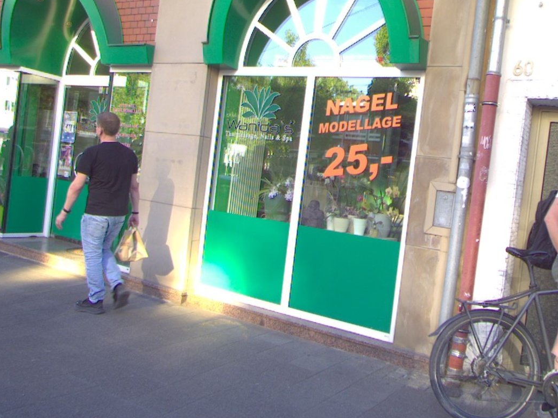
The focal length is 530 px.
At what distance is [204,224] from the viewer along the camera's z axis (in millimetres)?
5825

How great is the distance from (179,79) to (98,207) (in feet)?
5.42

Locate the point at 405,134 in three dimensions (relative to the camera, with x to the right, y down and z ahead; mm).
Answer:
(2924, -1659, 11915)

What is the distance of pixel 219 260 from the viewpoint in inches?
222

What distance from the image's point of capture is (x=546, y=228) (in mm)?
3498

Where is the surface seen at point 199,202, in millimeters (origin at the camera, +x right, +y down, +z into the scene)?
(-802, -65, 5730)

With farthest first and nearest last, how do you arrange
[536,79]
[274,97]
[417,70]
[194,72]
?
[194,72], [274,97], [417,70], [536,79]

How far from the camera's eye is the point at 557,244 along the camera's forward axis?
327 cm

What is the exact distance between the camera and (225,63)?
17.8 feet

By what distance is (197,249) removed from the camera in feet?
19.0

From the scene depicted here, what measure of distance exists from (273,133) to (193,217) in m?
1.22

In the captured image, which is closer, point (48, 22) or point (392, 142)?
point (48, 22)

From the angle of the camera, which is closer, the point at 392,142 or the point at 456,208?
the point at 456,208

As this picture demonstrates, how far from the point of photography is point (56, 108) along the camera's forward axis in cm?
1001

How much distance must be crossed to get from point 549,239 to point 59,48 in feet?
23.4

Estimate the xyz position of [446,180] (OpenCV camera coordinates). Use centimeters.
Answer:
(135, -22, 412)

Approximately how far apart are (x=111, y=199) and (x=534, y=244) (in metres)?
3.59

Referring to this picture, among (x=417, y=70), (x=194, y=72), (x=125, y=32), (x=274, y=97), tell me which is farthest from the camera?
(x=125, y=32)

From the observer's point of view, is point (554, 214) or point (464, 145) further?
point (464, 145)

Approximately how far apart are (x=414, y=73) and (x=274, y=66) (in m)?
2.36

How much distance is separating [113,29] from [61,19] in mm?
1767

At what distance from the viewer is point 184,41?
19.1ft

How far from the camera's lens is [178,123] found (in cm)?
582
